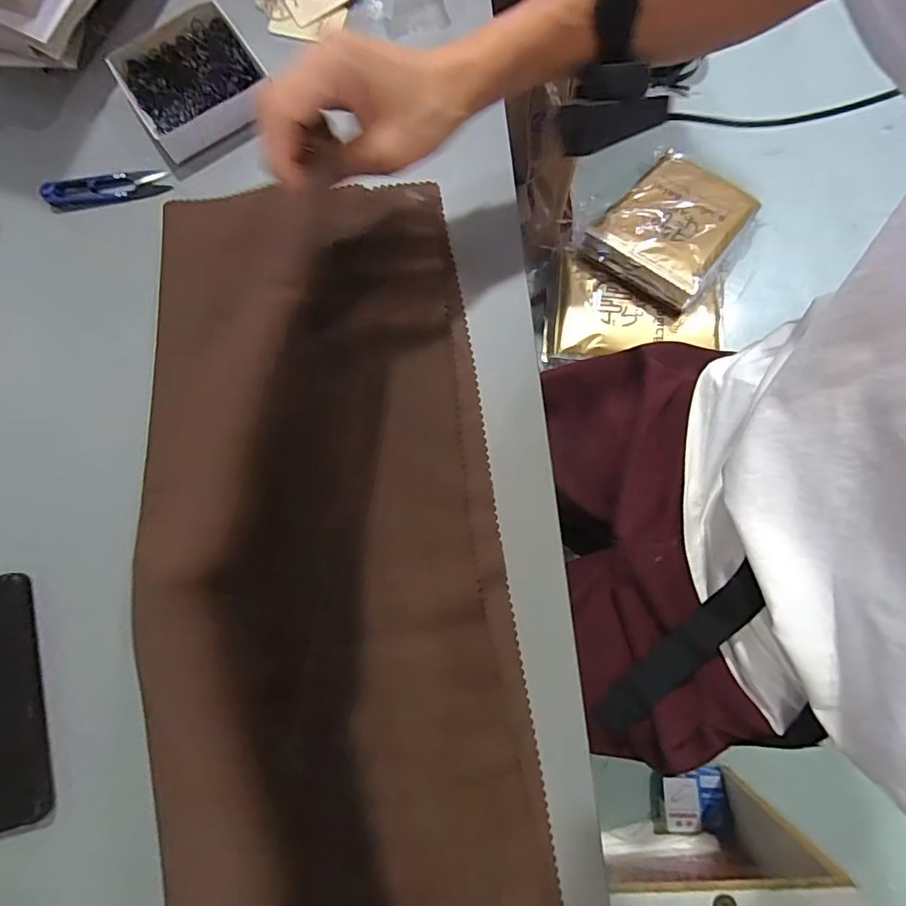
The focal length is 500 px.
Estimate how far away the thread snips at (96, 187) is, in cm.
41.6
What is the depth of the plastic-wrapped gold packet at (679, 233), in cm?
103.6
